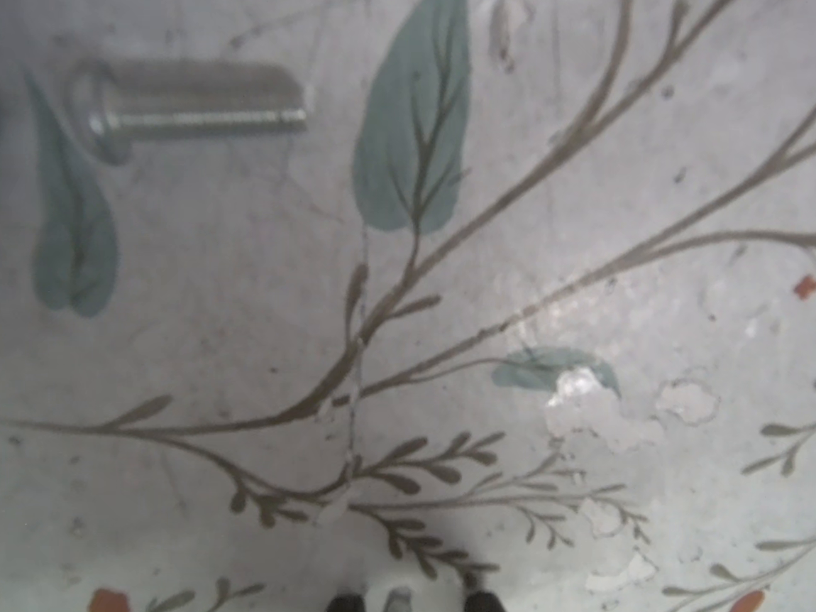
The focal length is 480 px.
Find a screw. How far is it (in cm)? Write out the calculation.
Pixel: (137, 99)
Edges: (68, 111), (306, 116)
Apparent size = sqrt((306 - 68)^2 + (116 - 111)^2) = 238 px
Real size: about 2.7 cm
Distance = focal length * real size / apparent size = 480 * 2.7 / 238 = 5.4 cm
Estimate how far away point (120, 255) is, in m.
0.063
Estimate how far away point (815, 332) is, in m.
0.078
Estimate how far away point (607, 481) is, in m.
0.087
